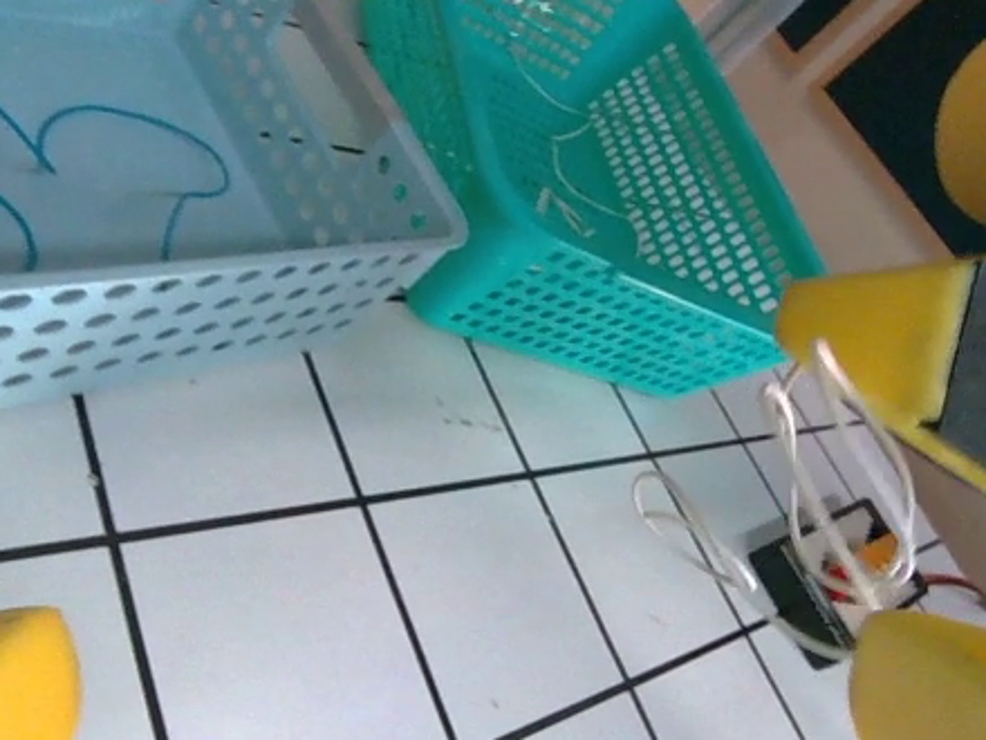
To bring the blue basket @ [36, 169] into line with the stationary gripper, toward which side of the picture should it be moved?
right
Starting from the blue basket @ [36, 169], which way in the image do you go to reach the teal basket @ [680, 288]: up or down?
down
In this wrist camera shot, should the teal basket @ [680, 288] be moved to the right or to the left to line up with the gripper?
left
